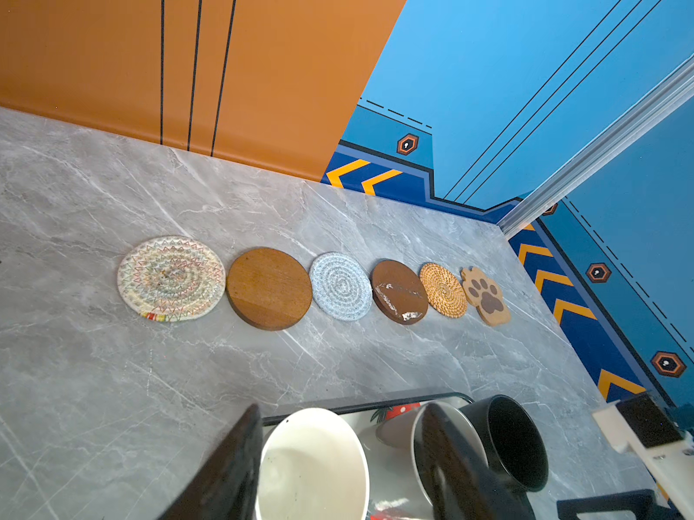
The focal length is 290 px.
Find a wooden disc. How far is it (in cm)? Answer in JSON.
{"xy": [269, 282], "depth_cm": 37.6}
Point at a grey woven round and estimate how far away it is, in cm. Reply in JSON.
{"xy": [341, 284], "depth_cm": 43.4}
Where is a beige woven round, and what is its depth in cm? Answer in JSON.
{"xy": [442, 286], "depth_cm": 54.4}
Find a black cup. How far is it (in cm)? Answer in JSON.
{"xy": [506, 428], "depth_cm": 33.4}
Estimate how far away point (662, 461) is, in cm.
20.9
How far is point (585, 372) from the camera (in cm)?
61.3
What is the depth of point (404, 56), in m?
0.44
